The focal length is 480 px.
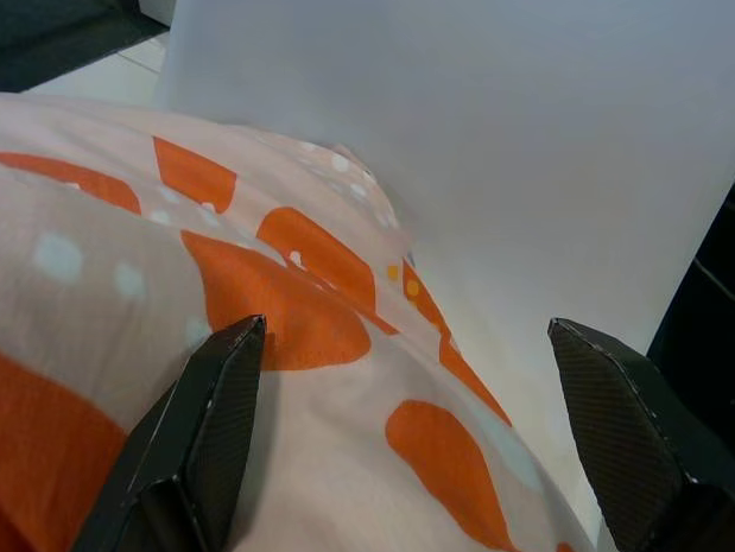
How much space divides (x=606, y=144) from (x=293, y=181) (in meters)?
0.173

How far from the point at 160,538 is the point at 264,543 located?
0.021m

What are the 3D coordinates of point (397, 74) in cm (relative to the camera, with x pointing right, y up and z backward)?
(1.7, 11.9, -28.4)

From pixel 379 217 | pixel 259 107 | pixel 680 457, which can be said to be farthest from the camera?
pixel 259 107

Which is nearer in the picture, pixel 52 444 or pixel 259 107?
pixel 52 444

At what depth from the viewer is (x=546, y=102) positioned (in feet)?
0.863

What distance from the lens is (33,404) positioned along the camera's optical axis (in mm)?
76

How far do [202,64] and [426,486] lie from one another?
325 mm

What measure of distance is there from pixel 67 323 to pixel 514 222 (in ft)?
0.854

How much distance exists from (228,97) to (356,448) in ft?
0.985

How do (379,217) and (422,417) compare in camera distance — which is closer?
(422,417)

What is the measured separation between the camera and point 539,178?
0.924ft

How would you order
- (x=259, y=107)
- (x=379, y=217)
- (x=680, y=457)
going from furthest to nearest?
(x=259, y=107)
(x=379, y=217)
(x=680, y=457)

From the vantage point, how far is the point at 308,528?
8.6 cm

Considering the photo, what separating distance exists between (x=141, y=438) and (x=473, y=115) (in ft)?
0.843

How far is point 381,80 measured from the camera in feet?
0.947

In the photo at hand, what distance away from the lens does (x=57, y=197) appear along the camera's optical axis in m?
0.098

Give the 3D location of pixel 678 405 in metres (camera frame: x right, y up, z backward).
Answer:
(0.050, -0.021, -0.079)

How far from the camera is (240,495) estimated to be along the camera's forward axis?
0.094 meters

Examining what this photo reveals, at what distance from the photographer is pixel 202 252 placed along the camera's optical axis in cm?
12.0

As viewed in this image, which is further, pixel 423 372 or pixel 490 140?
pixel 490 140

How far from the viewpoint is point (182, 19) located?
32.2cm

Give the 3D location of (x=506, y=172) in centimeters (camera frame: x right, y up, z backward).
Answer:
(8.2, 6.1, -28.7)
